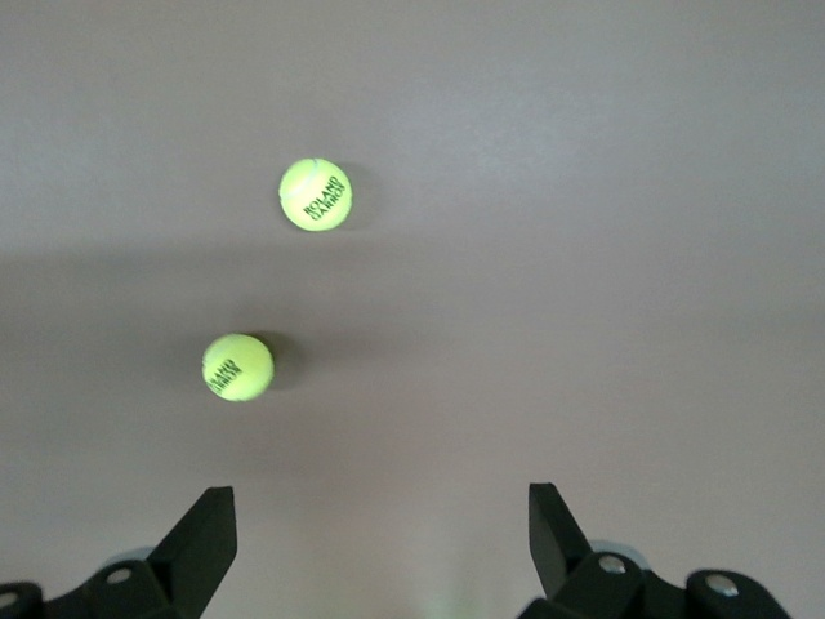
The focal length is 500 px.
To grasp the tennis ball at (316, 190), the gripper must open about 0.065 metres.
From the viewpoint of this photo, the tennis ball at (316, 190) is 0.455 metres away.
